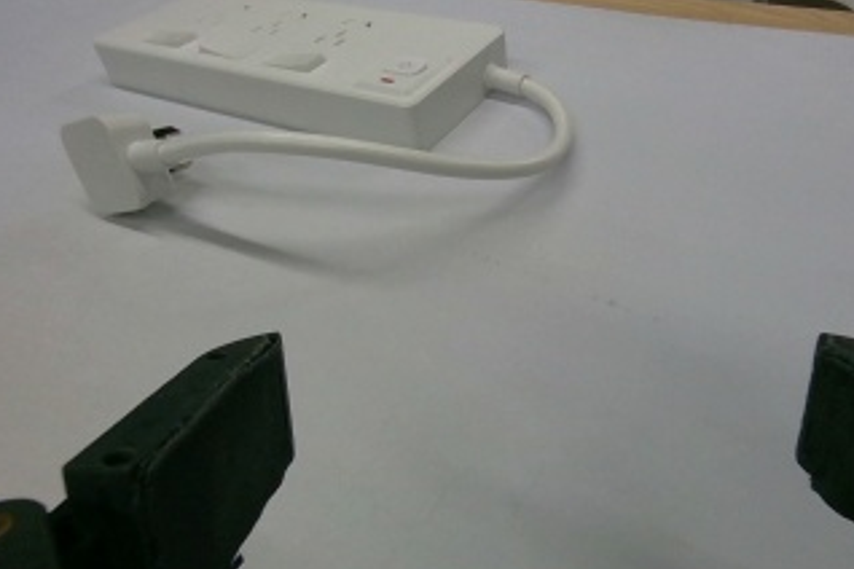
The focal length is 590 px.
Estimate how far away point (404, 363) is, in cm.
17.5
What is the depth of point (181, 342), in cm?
18.7
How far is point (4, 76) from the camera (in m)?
0.354
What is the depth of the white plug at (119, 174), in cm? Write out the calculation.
Actual size ≈ 3.5 cm
Edge pixels: (111, 116), (124, 210)
Apparent size = √((124 - 111)² + (210 - 116)²) = 95 px
Depth = focal length × actual size / apparent size = 590 × 3.5 / 95 = 21.7 cm
